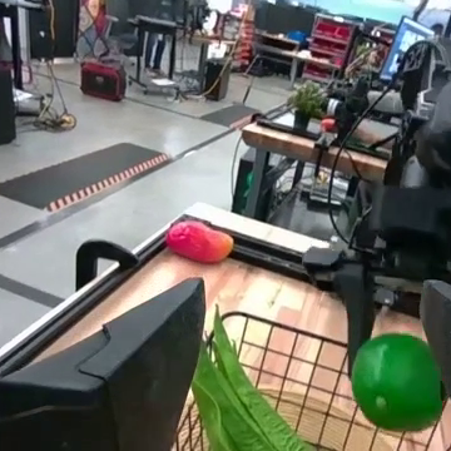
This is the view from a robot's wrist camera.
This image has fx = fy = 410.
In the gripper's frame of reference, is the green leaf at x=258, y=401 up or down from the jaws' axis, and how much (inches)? Down 9.7 inches
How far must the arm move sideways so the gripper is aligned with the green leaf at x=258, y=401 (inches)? Left 1.4 inches
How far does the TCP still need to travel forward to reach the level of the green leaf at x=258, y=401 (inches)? 8.9 inches
